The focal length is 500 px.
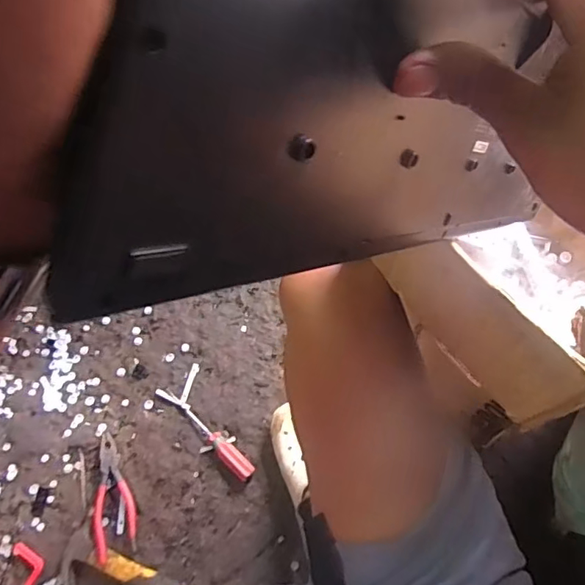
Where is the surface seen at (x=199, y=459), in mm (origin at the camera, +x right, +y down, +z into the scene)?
(-137, 249, 841)

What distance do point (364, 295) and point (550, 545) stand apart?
54.5 cm

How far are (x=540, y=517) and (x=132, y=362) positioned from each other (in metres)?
0.675

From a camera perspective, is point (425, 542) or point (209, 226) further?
point (425, 542)

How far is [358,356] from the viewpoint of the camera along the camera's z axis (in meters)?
0.433

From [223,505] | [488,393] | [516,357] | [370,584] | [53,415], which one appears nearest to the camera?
[516,357]

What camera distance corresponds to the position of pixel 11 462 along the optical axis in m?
0.867

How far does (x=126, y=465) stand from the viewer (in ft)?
2.787

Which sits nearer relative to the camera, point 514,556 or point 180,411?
point 514,556

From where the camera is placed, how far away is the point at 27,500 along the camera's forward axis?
84.8cm

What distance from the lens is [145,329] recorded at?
920mm

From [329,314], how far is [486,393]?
141mm

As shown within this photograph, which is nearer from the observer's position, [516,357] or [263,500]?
[516,357]

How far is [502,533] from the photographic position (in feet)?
1.523

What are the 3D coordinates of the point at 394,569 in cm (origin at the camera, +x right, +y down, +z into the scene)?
(8.5, 21.9, 43.5)

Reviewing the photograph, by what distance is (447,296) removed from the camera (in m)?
0.357

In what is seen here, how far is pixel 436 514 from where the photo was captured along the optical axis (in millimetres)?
425

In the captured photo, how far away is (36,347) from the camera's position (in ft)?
3.054

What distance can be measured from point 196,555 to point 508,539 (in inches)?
19.05

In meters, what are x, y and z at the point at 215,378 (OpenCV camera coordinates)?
(-0.122, 0.135, 0.884)

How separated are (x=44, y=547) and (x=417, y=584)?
0.621 metres

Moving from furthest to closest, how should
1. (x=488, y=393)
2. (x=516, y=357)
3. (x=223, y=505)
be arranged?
(x=223, y=505) > (x=488, y=393) > (x=516, y=357)

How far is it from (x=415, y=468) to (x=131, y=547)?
0.536 m
